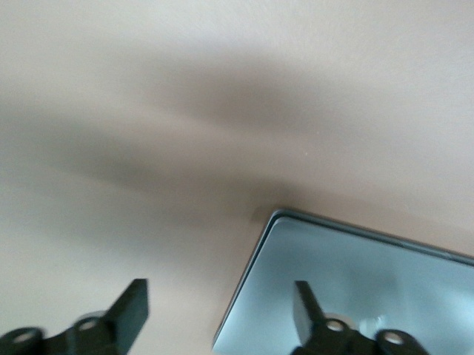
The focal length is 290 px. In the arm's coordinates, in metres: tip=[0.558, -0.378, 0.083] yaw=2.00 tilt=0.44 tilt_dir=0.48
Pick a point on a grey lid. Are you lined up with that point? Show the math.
Grey lid: at (355, 281)
Where the gripper would land: (223, 199)
Error right in the picture ≈ 0.129 m
Error up in the picture ≈ -0.096 m
Picture right, in the arm's axes = (cos(yaw), sin(yaw)) = (cos(2.00), sin(2.00)) = (-0.416, 0.909)
Picture up, in the arm's axes = (-sin(yaw), cos(yaw)) = (-0.909, -0.416)
Move = error right · picture right + error up · picture up = 0.129 · (-0.416, 0.909) + (-0.096) · (-0.909, -0.416) = (0.034, 0.157) m
Goal = tip + move = (0.558, -0.378) + (0.034, 0.157) = (0.592, -0.221) m
Length of the move = √(0.034² + 0.157²) = 0.161 m
Lined up (within 0.02 m)? 0.161 ≥ 0.02, so no
